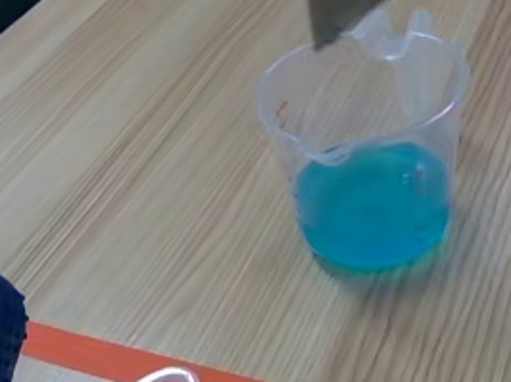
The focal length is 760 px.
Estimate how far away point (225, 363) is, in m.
0.345
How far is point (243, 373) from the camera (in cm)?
33.9
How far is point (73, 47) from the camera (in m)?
0.603
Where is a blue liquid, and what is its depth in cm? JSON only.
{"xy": [375, 212], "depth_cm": 33.6}
